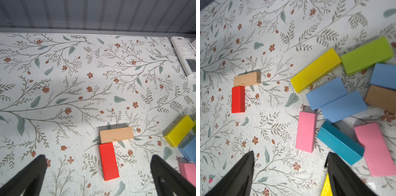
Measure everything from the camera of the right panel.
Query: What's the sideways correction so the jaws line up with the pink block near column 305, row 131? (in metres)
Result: I'd say 0.022m to the right.
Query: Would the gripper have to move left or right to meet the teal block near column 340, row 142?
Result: Right!
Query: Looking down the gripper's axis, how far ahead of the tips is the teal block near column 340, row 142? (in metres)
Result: 0.046m forward.
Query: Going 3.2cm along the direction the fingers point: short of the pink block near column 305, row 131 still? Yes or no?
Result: Yes.
